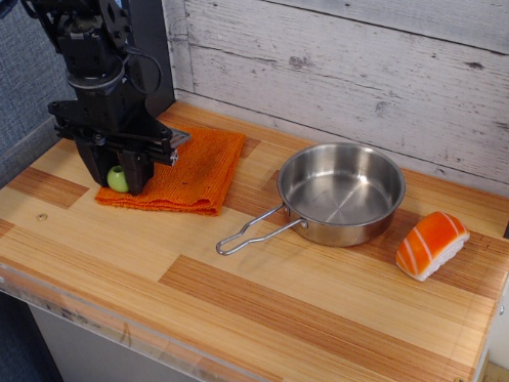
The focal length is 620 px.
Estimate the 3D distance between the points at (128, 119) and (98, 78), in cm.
4.9
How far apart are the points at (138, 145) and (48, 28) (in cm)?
10.5
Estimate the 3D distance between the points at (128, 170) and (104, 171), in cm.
4.0
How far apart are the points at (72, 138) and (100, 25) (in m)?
0.104
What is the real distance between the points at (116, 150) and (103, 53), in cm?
9.3
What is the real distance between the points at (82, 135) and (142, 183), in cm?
5.8
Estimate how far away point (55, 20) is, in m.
0.410
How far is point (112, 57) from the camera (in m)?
0.424
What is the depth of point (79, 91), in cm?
42.3
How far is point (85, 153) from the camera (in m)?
0.484
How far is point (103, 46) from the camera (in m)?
0.406
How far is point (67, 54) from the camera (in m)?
0.409
